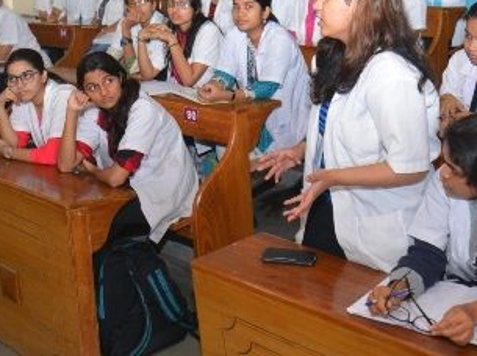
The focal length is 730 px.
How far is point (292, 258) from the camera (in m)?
1.848
